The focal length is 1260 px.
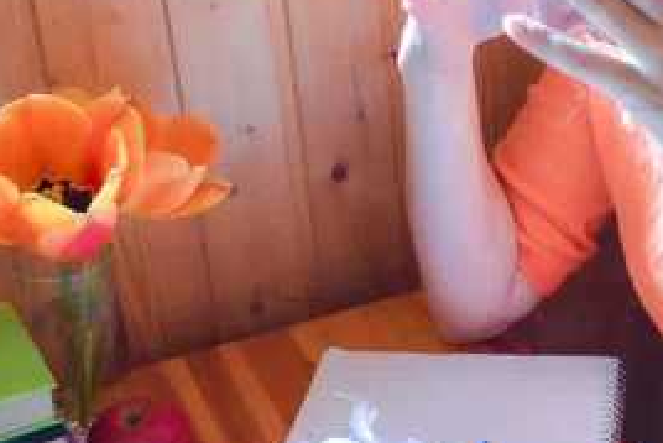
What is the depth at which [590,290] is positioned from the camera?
1.35 m

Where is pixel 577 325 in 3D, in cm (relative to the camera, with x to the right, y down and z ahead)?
(27, 11, 136)

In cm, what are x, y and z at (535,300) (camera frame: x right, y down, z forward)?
(19, 7, 113)

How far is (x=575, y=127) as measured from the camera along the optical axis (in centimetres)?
109

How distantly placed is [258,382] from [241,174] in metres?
0.19

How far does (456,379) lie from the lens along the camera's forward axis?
993 mm

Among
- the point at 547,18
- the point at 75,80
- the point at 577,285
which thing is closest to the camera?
the point at 547,18

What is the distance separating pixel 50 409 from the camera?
87cm

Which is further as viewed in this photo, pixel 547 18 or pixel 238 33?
pixel 238 33

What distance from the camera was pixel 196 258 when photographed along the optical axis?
3.71 feet

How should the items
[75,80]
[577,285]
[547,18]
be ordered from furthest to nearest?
1. [577,285]
2. [75,80]
3. [547,18]

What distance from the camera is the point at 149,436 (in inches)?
35.6

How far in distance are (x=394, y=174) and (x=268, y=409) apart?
285mm

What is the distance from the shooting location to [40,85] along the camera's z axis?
40.4 inches

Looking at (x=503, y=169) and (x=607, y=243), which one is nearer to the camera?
(x=503, y=169)

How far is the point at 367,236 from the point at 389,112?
0.40 ft

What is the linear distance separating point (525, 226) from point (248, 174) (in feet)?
0.82

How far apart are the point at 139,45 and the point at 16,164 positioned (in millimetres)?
181

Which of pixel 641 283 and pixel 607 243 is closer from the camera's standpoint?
pixel 641 283

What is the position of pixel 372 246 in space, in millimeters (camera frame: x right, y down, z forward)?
(39, 24, 1207)

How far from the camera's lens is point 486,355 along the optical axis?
1.03m

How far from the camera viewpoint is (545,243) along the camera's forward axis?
112cm

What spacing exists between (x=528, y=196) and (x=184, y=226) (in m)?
0.30
